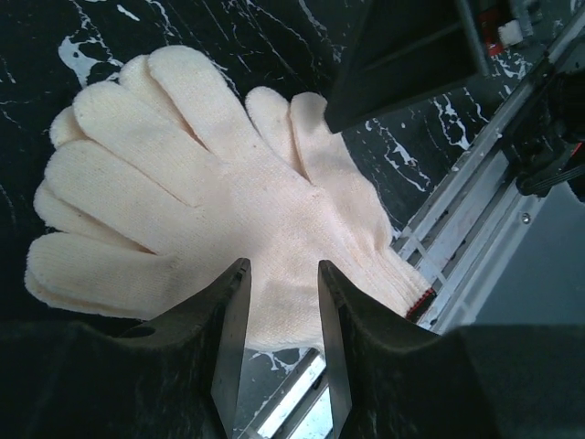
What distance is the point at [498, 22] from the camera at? About 0.147m
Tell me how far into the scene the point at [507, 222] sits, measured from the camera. About 0.301m
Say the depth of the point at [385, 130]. About 0.248m
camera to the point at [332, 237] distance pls About 0.197m
